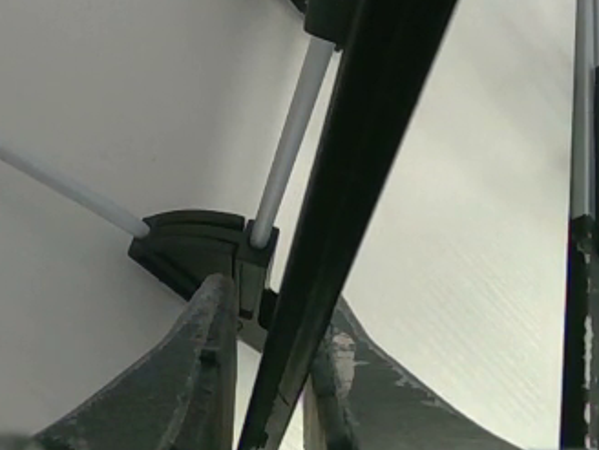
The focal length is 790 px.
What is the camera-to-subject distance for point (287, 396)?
10.4 cm

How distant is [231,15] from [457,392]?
0.589ft

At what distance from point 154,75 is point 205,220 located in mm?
60

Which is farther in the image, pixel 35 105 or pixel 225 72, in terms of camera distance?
pixel 225 72

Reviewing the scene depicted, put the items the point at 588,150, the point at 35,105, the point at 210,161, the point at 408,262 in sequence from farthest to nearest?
the point at 588,150 > the point at 408,262 > the point at 210,161 > the point at 35,105

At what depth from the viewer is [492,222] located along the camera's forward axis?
0.403 metres

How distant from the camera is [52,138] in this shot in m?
0.231

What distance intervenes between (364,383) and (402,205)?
0.263 m

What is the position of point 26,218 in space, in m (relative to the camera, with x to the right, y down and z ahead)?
(-0.076, -0.002, 0.216)

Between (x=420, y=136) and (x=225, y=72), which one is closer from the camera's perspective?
(x=225, y=72)

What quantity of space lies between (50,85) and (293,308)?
0.574 feet

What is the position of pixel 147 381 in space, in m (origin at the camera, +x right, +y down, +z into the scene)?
(-0.018, 0.018, 0.093)

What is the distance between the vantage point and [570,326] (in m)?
0.425

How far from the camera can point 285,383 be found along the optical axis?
10.0cm

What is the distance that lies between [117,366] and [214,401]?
0.138 m

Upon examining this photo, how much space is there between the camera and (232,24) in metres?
0.310

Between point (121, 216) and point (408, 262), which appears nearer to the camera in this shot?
point (121, 216)

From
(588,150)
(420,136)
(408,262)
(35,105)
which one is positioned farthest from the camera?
(588,150)

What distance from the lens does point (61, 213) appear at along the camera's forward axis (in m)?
0.225

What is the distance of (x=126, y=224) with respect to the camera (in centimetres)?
23.8

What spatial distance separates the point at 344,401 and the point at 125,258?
160mm

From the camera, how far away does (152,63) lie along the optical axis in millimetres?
271

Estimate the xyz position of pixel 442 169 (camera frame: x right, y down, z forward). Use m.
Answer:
(0.070, -0.028, 0.388)
